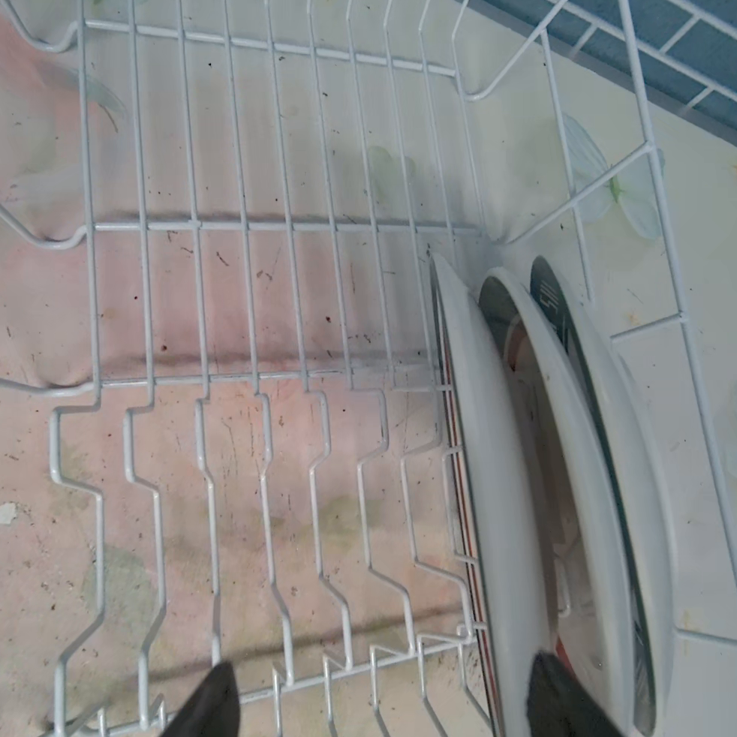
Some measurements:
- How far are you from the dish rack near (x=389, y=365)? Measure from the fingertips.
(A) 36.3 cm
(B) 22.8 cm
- (B)
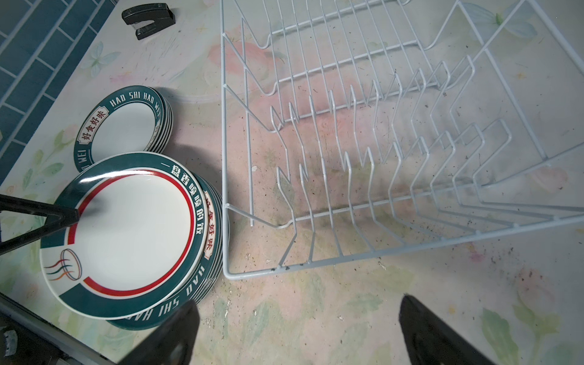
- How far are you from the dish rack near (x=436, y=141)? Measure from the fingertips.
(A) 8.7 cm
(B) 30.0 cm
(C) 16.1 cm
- (B)
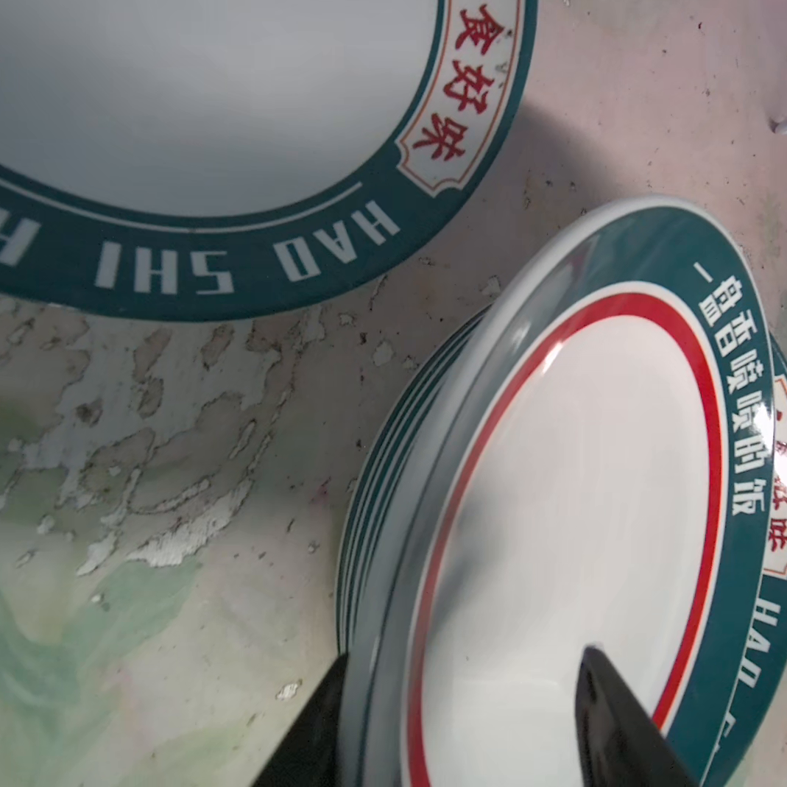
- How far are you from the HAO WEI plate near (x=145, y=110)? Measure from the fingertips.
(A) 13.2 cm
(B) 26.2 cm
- (A)
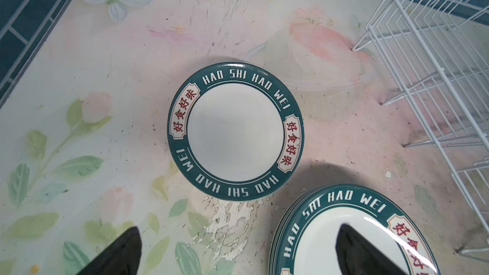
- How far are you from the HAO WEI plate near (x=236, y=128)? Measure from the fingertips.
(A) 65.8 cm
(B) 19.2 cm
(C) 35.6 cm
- (B)
